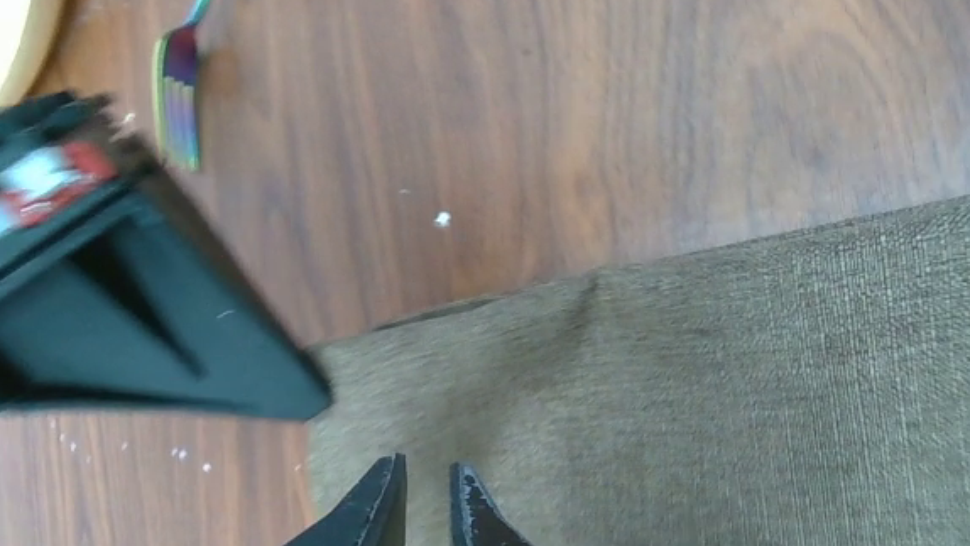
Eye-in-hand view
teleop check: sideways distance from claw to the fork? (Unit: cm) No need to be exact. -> Left 12 centimeters.
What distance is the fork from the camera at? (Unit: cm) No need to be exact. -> 29 centimeters.
